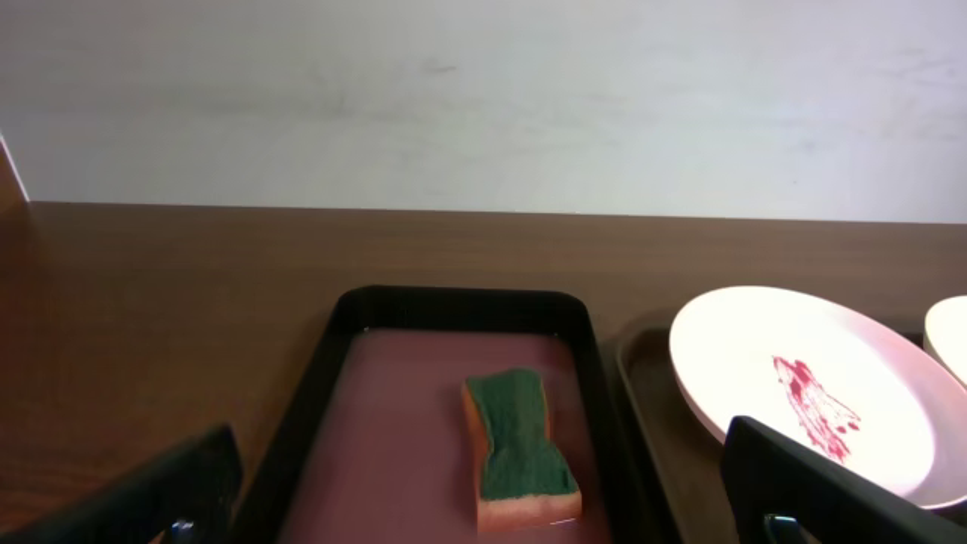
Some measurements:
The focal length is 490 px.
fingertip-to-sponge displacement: right 2.1 cm, down 13.9 cm, forward 11.0 cm
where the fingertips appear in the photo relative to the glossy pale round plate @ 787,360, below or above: below
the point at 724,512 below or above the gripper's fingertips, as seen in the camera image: below
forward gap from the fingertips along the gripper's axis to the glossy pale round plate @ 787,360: 22.8 cm
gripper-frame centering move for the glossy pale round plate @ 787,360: right 22.6 cm, down 14.6 cm
